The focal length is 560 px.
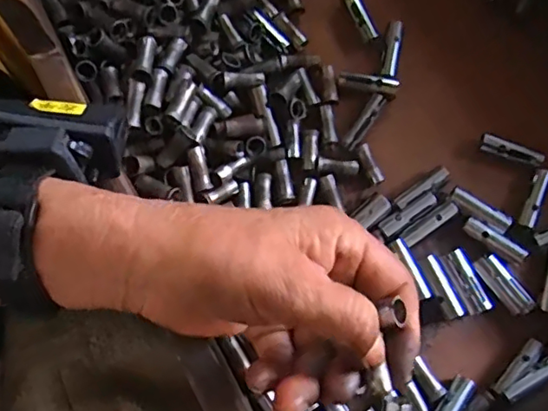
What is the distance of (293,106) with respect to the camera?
1.088 feet

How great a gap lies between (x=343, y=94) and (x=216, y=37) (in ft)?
0.28

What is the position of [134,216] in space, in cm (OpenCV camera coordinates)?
(-5.5, 0.4, 22.4)

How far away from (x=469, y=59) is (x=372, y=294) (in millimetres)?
203

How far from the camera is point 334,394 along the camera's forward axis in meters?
0.23

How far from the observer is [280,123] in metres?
0.34

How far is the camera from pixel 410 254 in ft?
1.06

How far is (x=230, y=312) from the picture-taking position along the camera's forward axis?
0.22 meters

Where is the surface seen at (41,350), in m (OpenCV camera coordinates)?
(-0.134, 0.084, 0.326)

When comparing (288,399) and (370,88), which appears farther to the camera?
(370,88)

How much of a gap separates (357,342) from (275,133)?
0.16 m

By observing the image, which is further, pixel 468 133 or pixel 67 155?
pixel 468 133

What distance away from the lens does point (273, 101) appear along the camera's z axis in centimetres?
33.6

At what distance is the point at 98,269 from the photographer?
22.7cm

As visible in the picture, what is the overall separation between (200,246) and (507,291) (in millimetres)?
192

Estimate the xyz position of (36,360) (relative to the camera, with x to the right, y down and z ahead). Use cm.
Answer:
(-13.7, 8.9, 32.5)

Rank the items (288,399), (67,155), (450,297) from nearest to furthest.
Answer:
(288,399) < (67,155) < (450,297)

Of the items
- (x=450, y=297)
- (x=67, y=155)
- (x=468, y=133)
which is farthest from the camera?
(x=468, y=133)

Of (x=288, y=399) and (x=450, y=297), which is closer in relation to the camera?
(x=288, y=399)

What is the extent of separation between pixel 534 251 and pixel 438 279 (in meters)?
0.06

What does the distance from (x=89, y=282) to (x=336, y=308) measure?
0.335ft

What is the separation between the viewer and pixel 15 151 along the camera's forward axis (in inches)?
9.55

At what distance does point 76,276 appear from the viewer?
23.0 cm
